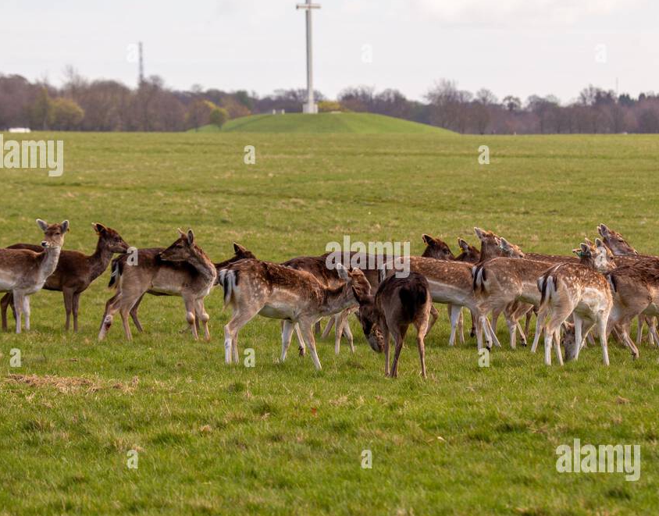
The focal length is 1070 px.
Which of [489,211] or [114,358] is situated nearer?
[114,358]

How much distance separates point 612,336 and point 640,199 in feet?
78.9

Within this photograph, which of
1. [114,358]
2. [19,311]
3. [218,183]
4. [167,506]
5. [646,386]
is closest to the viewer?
[167,506]

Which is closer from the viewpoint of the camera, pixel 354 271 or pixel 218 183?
pixel 354 271

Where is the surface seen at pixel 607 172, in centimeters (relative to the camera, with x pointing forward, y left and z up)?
(5022, -1318, 407)

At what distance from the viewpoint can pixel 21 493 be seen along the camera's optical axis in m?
8.94

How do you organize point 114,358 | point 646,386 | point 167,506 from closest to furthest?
point 167,506 → point 646,386 → point 114,358

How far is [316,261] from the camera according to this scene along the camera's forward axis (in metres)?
17.5

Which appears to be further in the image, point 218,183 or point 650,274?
point 218,183

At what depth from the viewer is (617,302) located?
15.2 m

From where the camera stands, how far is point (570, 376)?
1326cm

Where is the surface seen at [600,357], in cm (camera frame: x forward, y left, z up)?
(1510, -388, -143)

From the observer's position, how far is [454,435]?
33.2 feet

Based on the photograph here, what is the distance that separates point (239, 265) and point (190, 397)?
3.21 meters

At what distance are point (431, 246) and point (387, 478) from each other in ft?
34.9

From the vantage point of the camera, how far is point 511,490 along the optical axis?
8.44 m

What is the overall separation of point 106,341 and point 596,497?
10.2 m

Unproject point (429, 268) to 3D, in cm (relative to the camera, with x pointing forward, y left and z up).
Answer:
(1635, -153, -17)

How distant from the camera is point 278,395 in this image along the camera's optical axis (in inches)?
473

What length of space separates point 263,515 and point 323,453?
164cm

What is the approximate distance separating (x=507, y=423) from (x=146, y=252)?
9009 mm

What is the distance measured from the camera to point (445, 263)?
16.5 m

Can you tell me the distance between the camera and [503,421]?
410 inches
